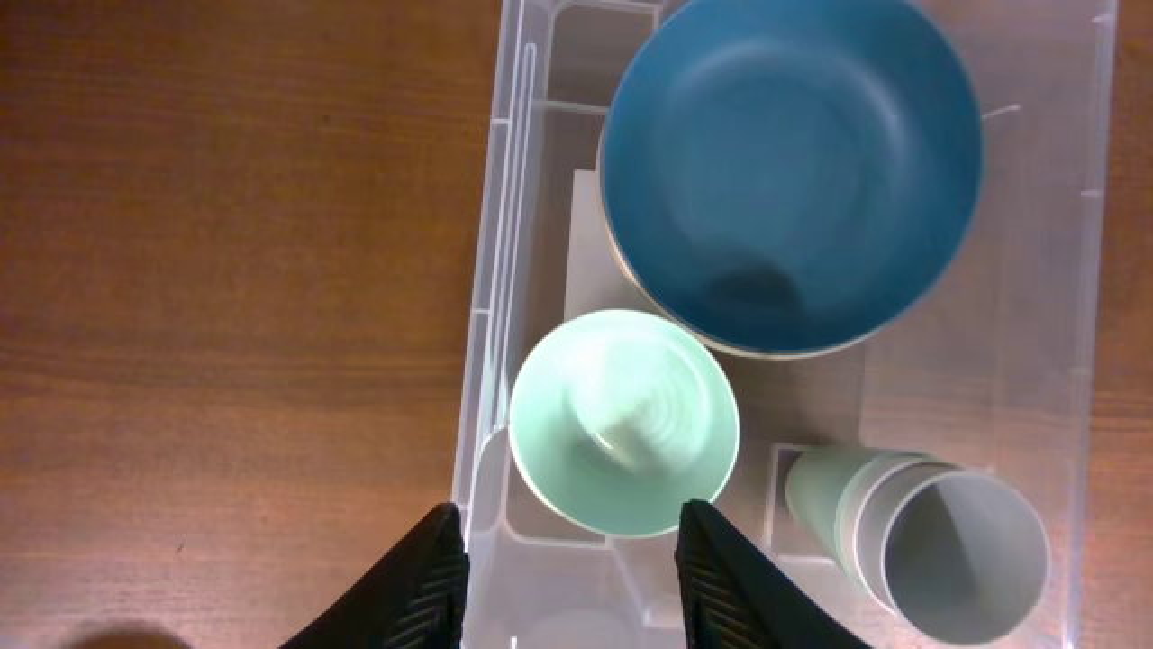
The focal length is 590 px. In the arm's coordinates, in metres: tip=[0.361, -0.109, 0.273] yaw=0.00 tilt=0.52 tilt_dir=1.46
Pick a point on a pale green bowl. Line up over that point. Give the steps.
Pale green bowl: pixel (622, 411)
Where the gripper would land: (548, 410)
Offset right in the picture: about 0.045 m
Offset up in the picture: about -0.002 m
Picture right, in the arm's axes = (cos(yaw), sin(yaw)) = (cos(0.00), sin(0.00)) = (1.000, 0.000)
Picture up, in the arm's axes = (-sin(yaw), cos(yaw)) = (0.000, 1.000)
Move = offset right * picture right + offset up * picture up = 0.045 * (1.000, 0.000) + (-0.002) * (0.000, 1.000) = (0.045, -0.002) m
Goal = tip + move = (0.361, -0.109) + (0.045, -0.002) = (0.406, -0.111) m
Distance to move = sqrt(0.045^2 + (-0.002)^2) = 0.045 m
Lined up before the move (within 0.02 m)? 0.045 >= 0.02, so no
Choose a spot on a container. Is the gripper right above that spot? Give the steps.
Container: pixel (962, 388)
Where the gripper would land: (548, 410)
Offset right in the picture: about 0.285 m
Offset up in the picture: about 0.012 m
Picture right, in the arm's axes = (cos(yaw), sin(yaw)) = (cos(0.00), sin(0.00)) = (1.000, 0.000)
Picture up, in the arm's axes = (-sin(yaw), cos(yaw)) = (0.000, 1.000)
Move = offset right * picture right + offset up * picture up = 0.285 * (1.000, 0.000) + 0.012 * (0.000, 1.000) = (0.285, 0.012) m
Goal = tip + move = (0.361, -0.109) + (0.285, 0.012) = (0.646, -0.097) m
Distance to move = sqrt(0.285^2 + 0.012^2) = 0.285 m
Lined up (within 0.02 m)? 0.285 >= 0.02, so no
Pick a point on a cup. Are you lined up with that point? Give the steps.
Cup: pixel (930, 530)
Where the gripper would land: (548, 410)
Offset right in the picture: about 0.201 m
Offset up in the picture: about -0.059 m
Picture right, in the arm's axes = (cos(yaw), sin(yaw)) = (cos(0.00), sin(0.00)) = (1.000, 0.000)
Picture up, in the arm's axes = (-sin(yaw), cos(yaw)) = (0.000, 1.000)
Move = offset right * picture right + offset up * picture up = 0.201 * (1.000, 0.000) + (-0.059) * (0.000, 1.000) = (0.201, -0.059) m
Goal = tip + move = (0.361, -0.109) + (0.201, -0.059) = (0.562, -0.168) m
Distance to move = sqrt(0.201^2 + (-0.059)^2) = 0.209 m
Lined up (within 0.02 m)? 0.209 >= 0.02, so no
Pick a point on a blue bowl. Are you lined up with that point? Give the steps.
Blue bowl: pixel (789, 152)
Where the gripper would land: (548, 410)
Offset right in the picture: about 0.145 m
Offset up in the picture: about 0.157 m
Picture right, in the arm's axes = (cos(yaw), sin(yaw)) = (cos(0.00), sin(0.00)) = (1.000, 0.000)
Picture up, in the arm's axes = (-sin(yaw), cos(yaw)) = (0.000, 1.000)
Move = offset right * picture right + offset up * picture up = 0.145 * (1.000, 0.000) + 0.157 * (0.000, 1.000) = (0.145, 0.157) m
Goal = tip + move = (0.361, -0.109) + (0.145, 0.157) = (0.506, 0.048) m
Distance to move = sqrt(0.145^2 + 0.157^2) = 0.214 m
Lined up (within 0.02 m)? 0.214 >= 0.02, so no
